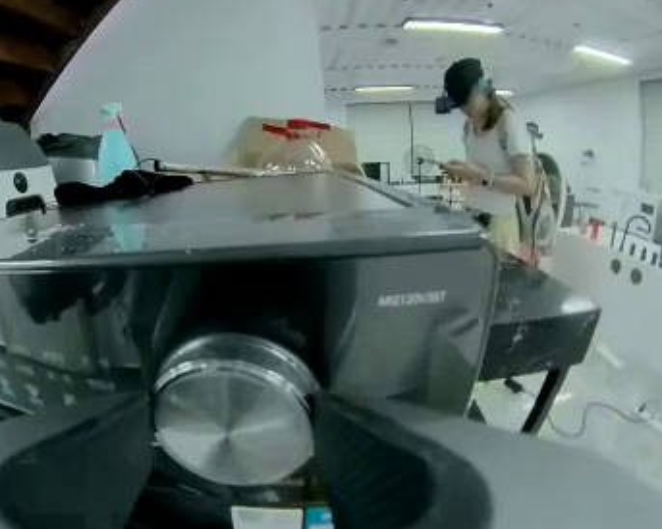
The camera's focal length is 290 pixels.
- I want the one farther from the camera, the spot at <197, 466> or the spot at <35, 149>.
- the spot at <35, 149>
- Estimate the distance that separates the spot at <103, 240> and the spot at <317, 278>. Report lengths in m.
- 0.104 m
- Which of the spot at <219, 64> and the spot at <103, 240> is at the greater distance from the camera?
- the spot at <219, 64>
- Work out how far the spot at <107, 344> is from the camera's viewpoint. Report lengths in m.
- 0.094 m
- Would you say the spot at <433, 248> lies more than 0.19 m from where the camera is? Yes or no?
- no
